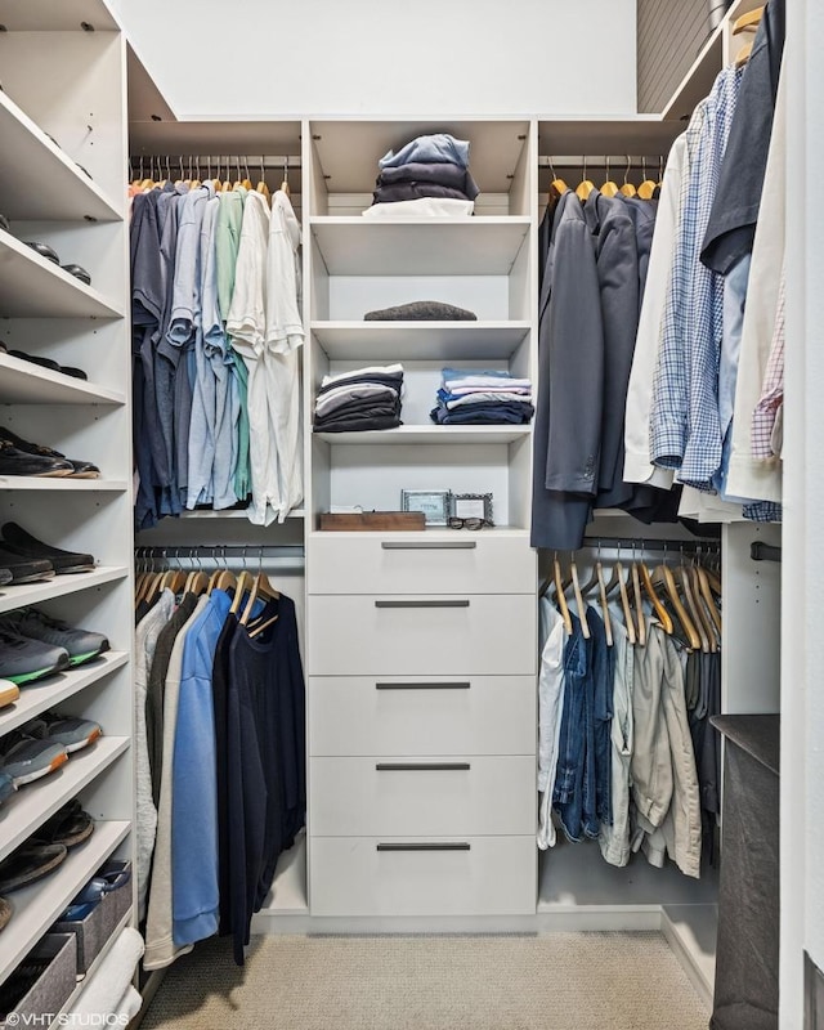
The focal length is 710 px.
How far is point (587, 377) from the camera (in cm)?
158.5
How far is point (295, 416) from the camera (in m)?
1.759
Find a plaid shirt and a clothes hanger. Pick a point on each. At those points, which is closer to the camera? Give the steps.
Plaid shirt: at (693, 308), depth ≈ 124.9 cm
Clothes hanger: at (676, 603), depth ≈ 181.2 cm
Compare the depths: 124.9 < 181.2
Answer: plaid shirt
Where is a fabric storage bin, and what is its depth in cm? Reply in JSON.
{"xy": [99, 918], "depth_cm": 131.5}
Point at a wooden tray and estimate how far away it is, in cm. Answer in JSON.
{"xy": [374, 520], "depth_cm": 178.4}
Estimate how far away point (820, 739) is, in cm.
65.3
